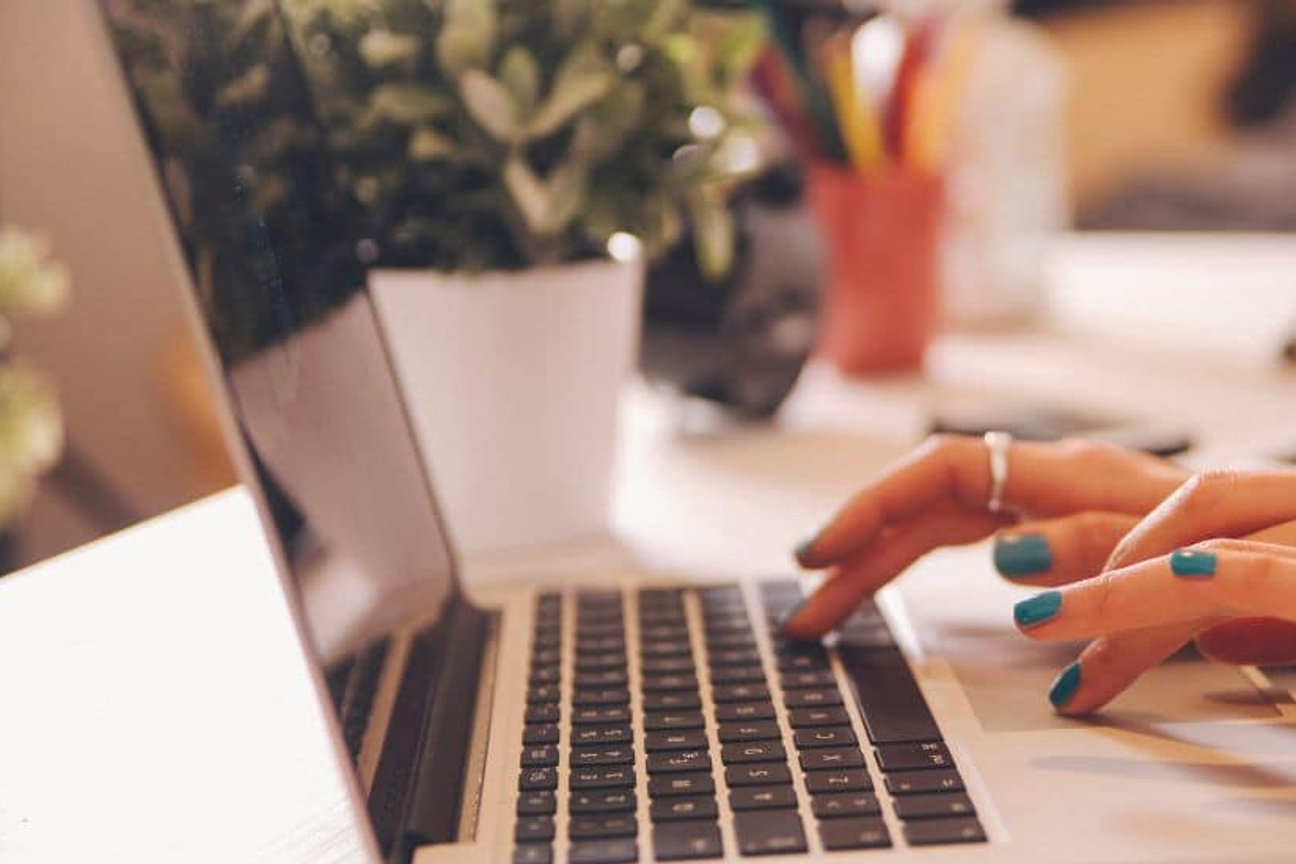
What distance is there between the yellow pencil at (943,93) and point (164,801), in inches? 21.7 in.
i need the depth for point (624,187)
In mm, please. 739 mm.
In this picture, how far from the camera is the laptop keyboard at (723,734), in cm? 58.0 cm.
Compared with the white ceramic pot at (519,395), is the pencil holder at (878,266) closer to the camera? No.
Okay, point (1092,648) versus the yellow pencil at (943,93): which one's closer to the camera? Point (1092,648).
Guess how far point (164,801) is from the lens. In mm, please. 594 mm.
